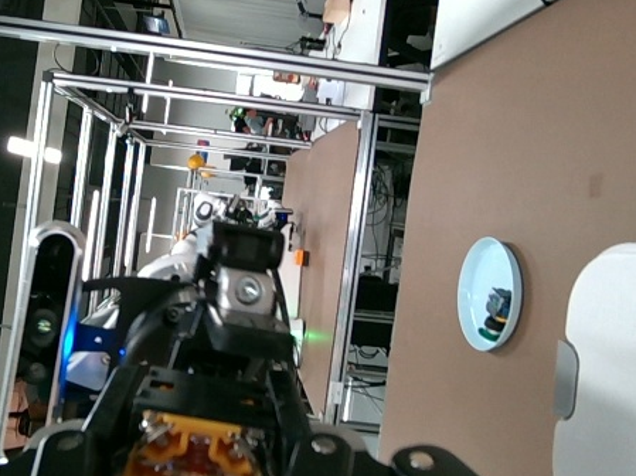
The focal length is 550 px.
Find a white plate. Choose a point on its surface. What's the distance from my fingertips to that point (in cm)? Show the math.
Where the fingertips would meet: at (208, 401), depth ~ 16.4 cm
White plate: at (490, 264), depth ~ 90.7 cm
Ahead = object depth - fingertip depth = 90.7 - 16.4 = 74.3 cm
Right of the fingertips ~ 42.0 cm
Down from the fingertips ~ 4.4 cm
Distance = sqrt(ahead**2 + right**2 + down**2) = sqrt(74.3**2 + 42.0**2 + 4.4**2) = 85.5 cm
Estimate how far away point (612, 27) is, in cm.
70.0
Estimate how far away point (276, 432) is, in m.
0.130
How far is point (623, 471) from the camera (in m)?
0.390
